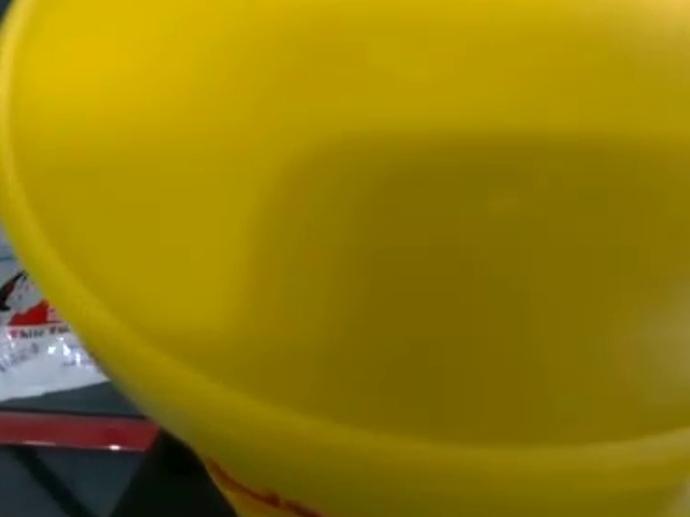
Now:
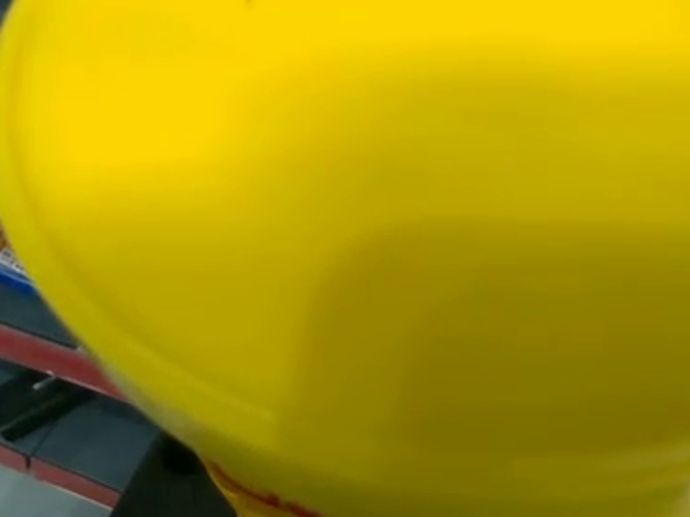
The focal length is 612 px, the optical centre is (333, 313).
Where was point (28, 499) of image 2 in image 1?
out of view
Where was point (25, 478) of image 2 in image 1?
out of view
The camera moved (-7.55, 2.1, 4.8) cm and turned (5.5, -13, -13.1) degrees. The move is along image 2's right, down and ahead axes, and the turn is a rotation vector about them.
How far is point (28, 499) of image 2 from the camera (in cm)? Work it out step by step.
In image 1: out of view, so can't triangulate
Estimated depth ≈ 111.4 cm
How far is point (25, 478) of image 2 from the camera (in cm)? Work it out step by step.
In image 1: out of view, so can't triangulate
Estimated depth ≈ 113.5 cm
